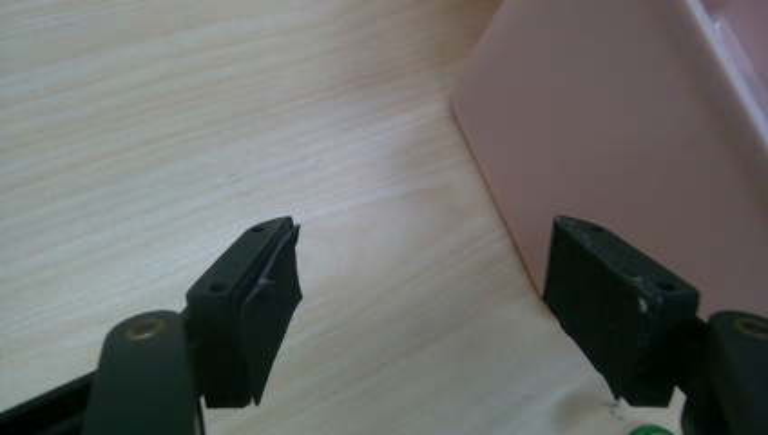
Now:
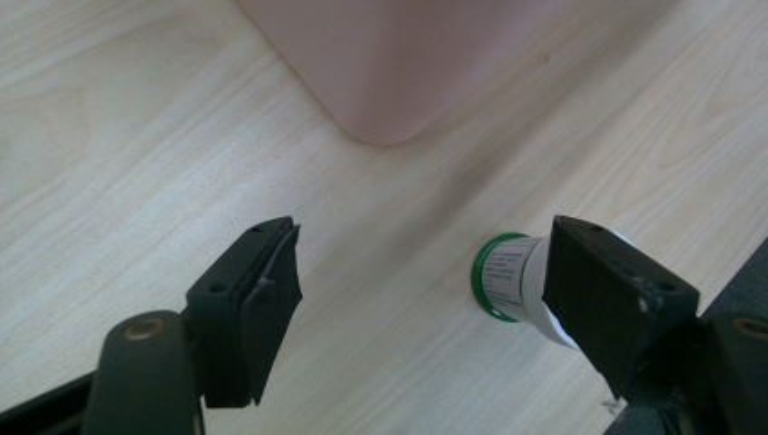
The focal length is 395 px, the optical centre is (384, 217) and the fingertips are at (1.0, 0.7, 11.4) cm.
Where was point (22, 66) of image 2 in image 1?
[332, 204]
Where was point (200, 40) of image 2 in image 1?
[453, 209]
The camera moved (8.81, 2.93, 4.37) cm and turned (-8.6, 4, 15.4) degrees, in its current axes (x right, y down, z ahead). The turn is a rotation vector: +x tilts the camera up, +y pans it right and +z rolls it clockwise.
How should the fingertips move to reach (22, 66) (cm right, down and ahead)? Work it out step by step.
Match in image 1: (332, 204)
Lens distortion: small
Corrected for the turn = (332, 204) rotated by (8.6, -4, -15.4) degrees = (293, 163)
Shift in x = 293 − 22 = 271 px
Pixels from centre = 293 − 384 = -91 px
Depth = (focal length × move right − pixels from centre × move ahead) / shift = (395 × 8.81 − (-91) × 4.37) / 271 = (3479.95 − (-397.67)) / 271 = 3877.62 / 271 = 14.3 cm
Right of the camera = (x − centre x) × depth / focal length = (22 − 384) × 14.3 / 395 = -13.1 cm
Down from the camera = (y − centre y) × depth / focal length = (66 − 217) × 14.3 / 395 = -5.5 cm
Offset = (right, down, depth) − fingertips = (-13.1, -5.5, 14.3) − (1.0, 0.7, 11.4) = (-14.1, -6.2, 2.9) cm
Between the fingers? no
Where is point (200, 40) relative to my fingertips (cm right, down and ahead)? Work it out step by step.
Match in image 1: (453, 209)
Lens distortion: small
Corrected for the turn = (453, 209) rotated by (8.6, -4, -15.4) degrees = (414, 135)
Shift in x = 414 − 200 = 214 px
Pixels from centre = 414 − 384 = 30 px
Depth = (focal length × move right − pixels from centre × move ahead) / shift = (395 × 8.81 − 30 × 4.37) / 214 = (3479.95 − 131.1) / 214 = 3348.85 / 214 = 15.6 cm
Right of the camera = (x − centre x) × depth / focal length = (200 − 384) × 15.6 / 395 = -7.3 cm
Down from the camera = (y − centre y) × depth / focal length = (40 − 217) × 15.6 / 395 = -7.0 cm
Offset = (right, down, depth) − fingertips = (-7.3, -7.0, 15.6) − (1.0, 0.7, 11.4) = (-8.3, -7.7, 4.2) cm
Between the fingers? no
